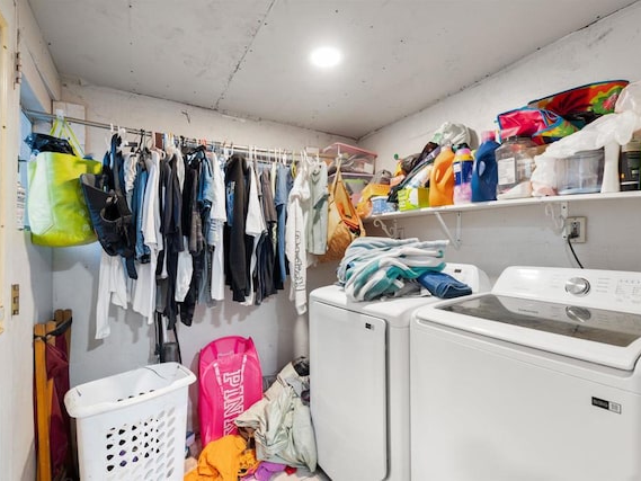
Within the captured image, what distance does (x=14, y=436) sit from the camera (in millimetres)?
1029

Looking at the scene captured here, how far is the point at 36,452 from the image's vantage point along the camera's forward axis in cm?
134

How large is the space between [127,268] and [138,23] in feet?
3.93

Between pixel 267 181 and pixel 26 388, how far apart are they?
1496mm

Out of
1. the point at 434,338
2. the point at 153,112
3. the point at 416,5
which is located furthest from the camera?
the point at 153,112

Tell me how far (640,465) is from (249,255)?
5.66 feet

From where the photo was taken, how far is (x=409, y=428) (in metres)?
1.19

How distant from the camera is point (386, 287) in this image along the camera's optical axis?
1.34m

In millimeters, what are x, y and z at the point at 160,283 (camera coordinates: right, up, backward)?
(-934, -250, -1708)

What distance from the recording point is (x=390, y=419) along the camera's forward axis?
1214 millimetres

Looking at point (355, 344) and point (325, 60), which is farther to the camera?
point (325, 60)

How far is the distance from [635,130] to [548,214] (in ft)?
1.80

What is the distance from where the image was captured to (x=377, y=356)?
123cm

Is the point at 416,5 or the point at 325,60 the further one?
the point at 325,60

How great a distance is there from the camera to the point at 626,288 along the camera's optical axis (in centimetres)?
109

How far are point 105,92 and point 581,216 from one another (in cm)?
279

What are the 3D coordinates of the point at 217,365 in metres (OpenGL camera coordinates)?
(-0.69, -0.84, -1.97)

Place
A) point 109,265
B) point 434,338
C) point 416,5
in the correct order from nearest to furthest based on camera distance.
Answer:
point 434,338 → point 416,5 → point 109,265

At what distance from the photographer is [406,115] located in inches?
92.9

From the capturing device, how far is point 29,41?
1248 mm

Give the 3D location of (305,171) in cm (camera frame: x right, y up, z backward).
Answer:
(-10, 47, -202)

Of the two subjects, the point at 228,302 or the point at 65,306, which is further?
the point at 228,302

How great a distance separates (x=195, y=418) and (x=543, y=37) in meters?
3.06
